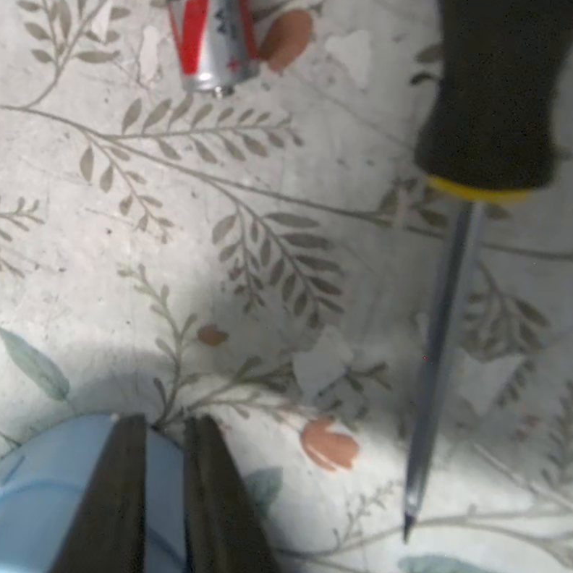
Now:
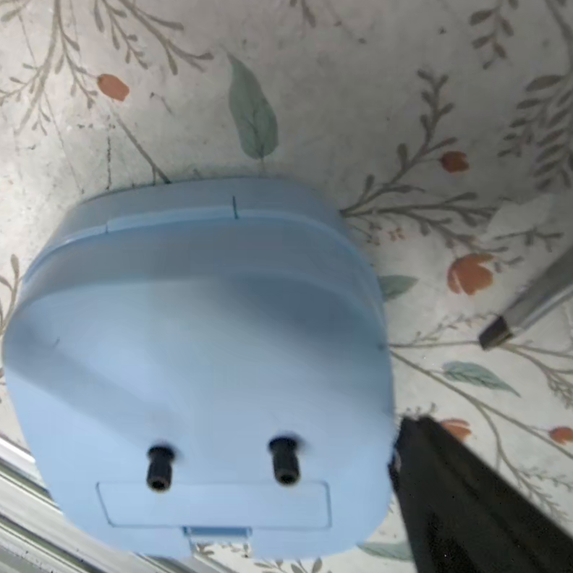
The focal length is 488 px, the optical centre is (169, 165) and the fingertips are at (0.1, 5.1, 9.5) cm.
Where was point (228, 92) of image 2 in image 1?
[8, 354]
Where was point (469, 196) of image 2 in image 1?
[254, 362]
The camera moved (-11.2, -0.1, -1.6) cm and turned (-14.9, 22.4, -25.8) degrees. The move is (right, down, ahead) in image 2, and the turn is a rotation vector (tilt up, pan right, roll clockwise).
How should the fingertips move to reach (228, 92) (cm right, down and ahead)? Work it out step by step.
In image 1: (8, 354)
Lens distortion: small
With the camera's turn undone = (8, 354) rotated by (14.9, -22.4, 25.8) degrees = (-287, 98)
Parallax in x = -287 - 228 = -515 px
Pixels from centre = -287 - 169 = -456 px
Depth = (focal length * move right - pixels from centre * move ahead) / parallax = (488 * (-11.2) - (-456) * (-1.6)) / (-515) = (-5465.6 - 729.6) / (-515) = -6195.2 / (-515) = 12.0 cm
Right of the camera = (x - centre x) * depth / focal length = (228 - 169) * 12.0 / 488 = 1.5 cm
Down from the camera = (y - centre y) * depth / focal length = (92 - 165) * 12.0 / 488 = -1.8 cm
Offset = (right, down, depth) - fingertips = (1.5, -1.8, 12.0) - (0.1, 5.1, 9.5) = (1.4, -6.9, 2.5) cm
Between the fingers? no
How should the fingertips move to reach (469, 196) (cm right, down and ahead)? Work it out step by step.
In image 1: (254, 362)
Lens distortion: small
With the camera's turn undone = (254, 362) rotated by (14.9, -22.4, 25.8) degrees = (2, 207)
Parallax in x = 2 - 469 = -467 px
Pixels from centre = 2 - 169 = -167 px
Depth = (focal length * move right - pixels from centre * move ahead) / parallax = (488 * (-11.2) - (-167) * (-1.6)) / (-467) = (-5465.6 - 267.2) / (-467) = -5732.8 / (-467) = 12.3 cm
Right of the camera = (x - centre x) * depth / focal length = (469 - 169) * 12.3 / 488 = 7.6 cm
Down from the camera = (y - centre y) * depth / focal length = (196 - 165) * 12.3 / 488 = 0.8 cm
Offset = (right, down, depth) - fingertips = (7.6, 0.8, 12.3) - (0.1, 5.1, 9.5) = (7.5, -4.3, 2.8) cm
Between the fingers? no
